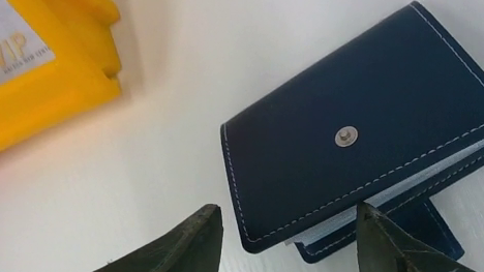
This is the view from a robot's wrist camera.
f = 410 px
In the camera image, with column numbers increasing leftward, does the pale card marked VIP have a smaller or larger column number than the gripper?
(A) larger
(B) smaller
Answer: (A) larger
After a horizontal flip of this photo, the gripper would be on which side of the pale card marked VIP: right or left?
(A) left
(B) right
Answer: (A) left
